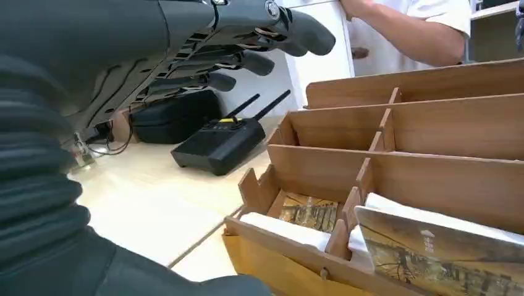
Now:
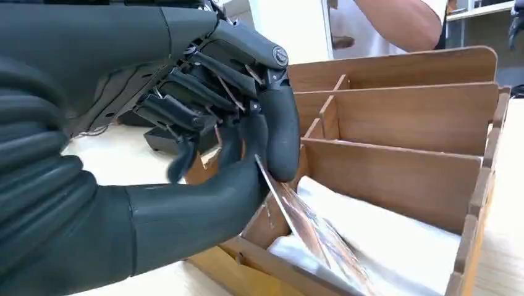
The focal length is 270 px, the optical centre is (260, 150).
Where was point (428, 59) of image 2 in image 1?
[490, 70]
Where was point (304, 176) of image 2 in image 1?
[371, 193]
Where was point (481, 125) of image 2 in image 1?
out of view
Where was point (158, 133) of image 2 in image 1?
[187, 150]
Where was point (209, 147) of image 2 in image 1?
[239, 162]
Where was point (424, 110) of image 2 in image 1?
[490, 120]
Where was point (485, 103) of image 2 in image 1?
out of view
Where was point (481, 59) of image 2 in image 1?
out of view
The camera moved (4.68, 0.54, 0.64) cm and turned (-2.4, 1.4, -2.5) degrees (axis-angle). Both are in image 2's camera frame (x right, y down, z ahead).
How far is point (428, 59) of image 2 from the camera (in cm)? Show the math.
In image 1: (490, 70)
Lens distortion: small
Without the rotation = (490, 70) rotated by (2.4, -1.4, 2.5) degrees = (485, 69)
Disparity in x = 485 - 428 = 57 px
Pixels from centre = 485 - 260 = 225 px
Depth = (focal length * move right - pixels from centre * move ahead) / disparity = (270 * 4.68 - 225 * 0.64) / 57 = (1263.6 - 144) / 57 = 1119.6 / 57 = 19.6 cm
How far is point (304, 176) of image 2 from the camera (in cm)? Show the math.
In image 1: (371, 193)
Lens distortion: small
Without the rotation = (371, 193) rotated by (2.4, -1.4, 2.5) degrees = (361, 186)
Disparity in x = 361 - 304 = 57 px
Pixels from centre = 361 - 260 = 101 px
Depth = (focal length * move right - pixels from centre * move ahead) / disparity = (270 * 4.68 - 101 * 0.64) / 57 = (1263.6 - 64.64) / 57 = 1198.96 / 57 = 21.0 cm
